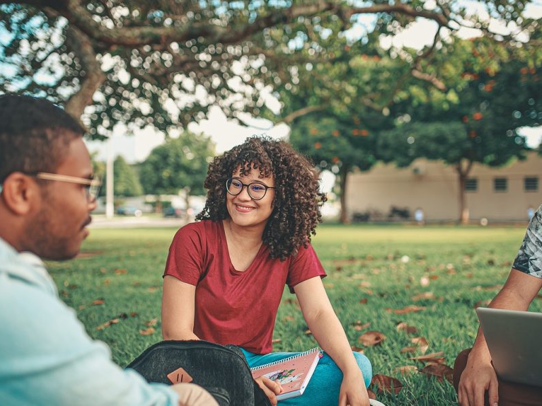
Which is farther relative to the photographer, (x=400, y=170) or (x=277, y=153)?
(x=400, y=170)

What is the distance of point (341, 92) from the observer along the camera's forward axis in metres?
10.6

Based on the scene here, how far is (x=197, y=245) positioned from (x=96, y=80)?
536 cm

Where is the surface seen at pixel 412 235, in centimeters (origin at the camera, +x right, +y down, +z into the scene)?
(512, 116, 1811)

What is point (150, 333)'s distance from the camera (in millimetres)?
4407

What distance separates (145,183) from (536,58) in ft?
159

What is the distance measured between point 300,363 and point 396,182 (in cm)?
3587

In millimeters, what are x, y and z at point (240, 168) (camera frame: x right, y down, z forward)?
(-163, -185, 2681)

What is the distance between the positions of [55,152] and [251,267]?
1.48 m

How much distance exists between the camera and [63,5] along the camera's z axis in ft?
17.7

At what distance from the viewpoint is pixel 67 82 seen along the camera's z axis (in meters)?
9.77

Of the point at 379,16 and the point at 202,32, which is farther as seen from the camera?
the point at 379,16

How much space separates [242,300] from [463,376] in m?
1.12

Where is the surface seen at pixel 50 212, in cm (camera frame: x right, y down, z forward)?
(-59, 3, 135)

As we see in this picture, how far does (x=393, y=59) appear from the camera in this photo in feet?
32.6

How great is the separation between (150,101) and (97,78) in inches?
150

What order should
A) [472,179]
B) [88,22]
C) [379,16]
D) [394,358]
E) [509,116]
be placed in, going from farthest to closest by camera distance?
[472,179] > [509,116] > [379,16] > [88,22] > [394,358]

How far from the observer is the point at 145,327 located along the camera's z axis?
466cm

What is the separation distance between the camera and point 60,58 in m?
9.76

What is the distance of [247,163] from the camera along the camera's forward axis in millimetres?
2671

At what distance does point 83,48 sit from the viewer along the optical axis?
7.49 meters

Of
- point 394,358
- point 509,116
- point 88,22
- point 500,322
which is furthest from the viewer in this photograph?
point 509,116

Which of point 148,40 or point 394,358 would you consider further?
point 148,40
